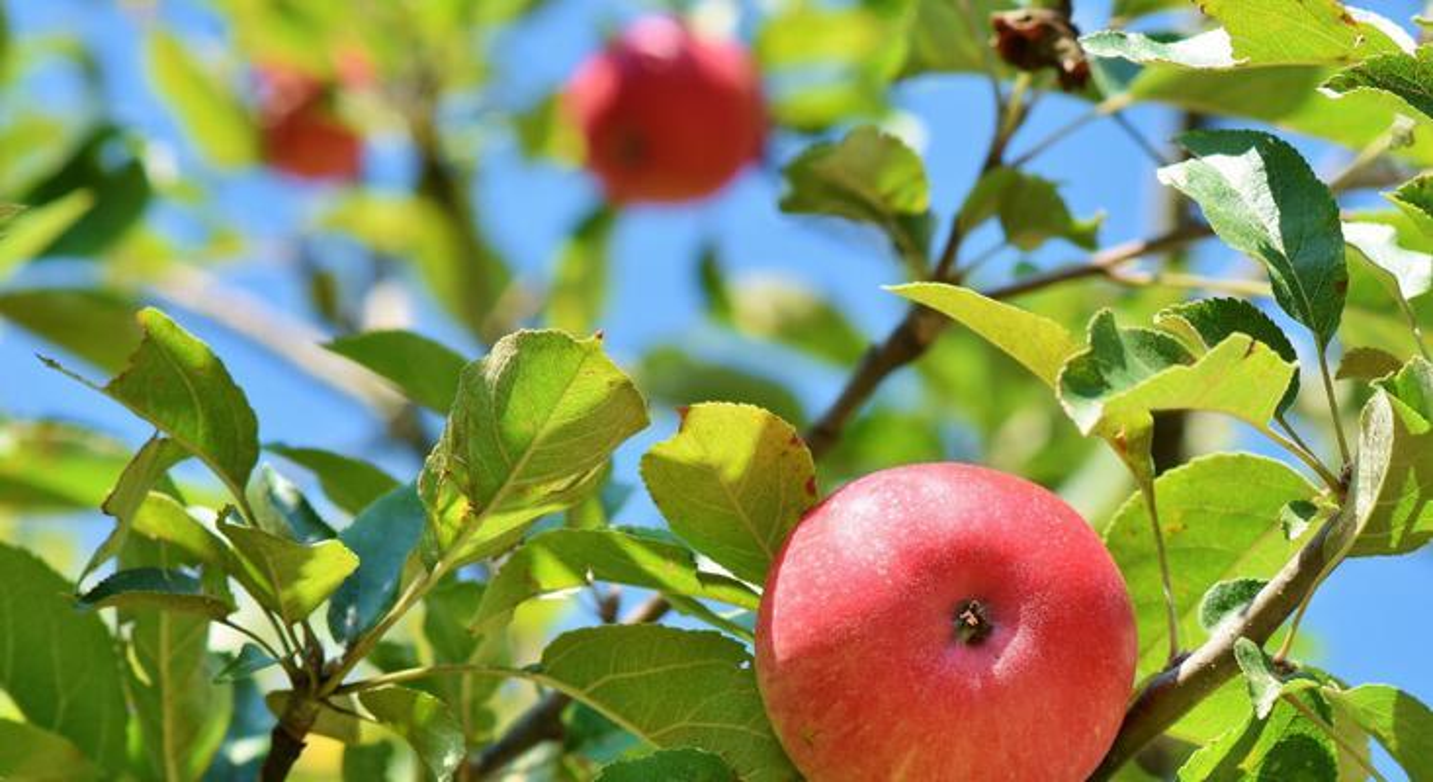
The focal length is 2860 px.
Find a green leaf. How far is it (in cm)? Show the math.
Location: (599, 565)
Edge pixels: (493, 577), (749, 589)
Apparent size = √((749 - 493)² + (589 - 577)²) = 256 px
Actual size ≈ 4.9 cm
Distance = focal length · actual size / apparent size = 2860 · 4.9 / 256 = 54.7 cm
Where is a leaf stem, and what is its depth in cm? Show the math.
Location: (1162, 567)
Edge pixels: (1148, 481), (1177, 657)
Apparent size = √((1177 - 1148)² + (657 - 481)²) = 178 px
Actual size ≈ 3.3 cm
Distance = focal length · actual size / apparent size = 2860 · 3.3 / 178 = 53.0 cm
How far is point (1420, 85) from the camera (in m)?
0.501
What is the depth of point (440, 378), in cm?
61.2
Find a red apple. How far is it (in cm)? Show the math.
Location: (667, 112)
Edge pixels: (575, 116), (763, 108)
Apparent size = √((763 - 575)² + (116 - 108)²) = 188 px
Actual size ≈ 8.1 cm
Distance = focal length · actual size / apparent size = 2860 · 8.1 / 188 = 123.2 cm
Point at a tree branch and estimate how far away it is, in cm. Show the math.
Location: (1215, 655)
Edge pixels: (1091, 779), (1340, 519)
Apparent size = √((1340 - 1091)² + (779 - 519)²) = 360 px
Actual size ≈ 6.4 cm
Distance = focal length · actual size / apparent size = 2860 · 6.4 / 360 = 50.8 cm
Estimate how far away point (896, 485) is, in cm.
52.4
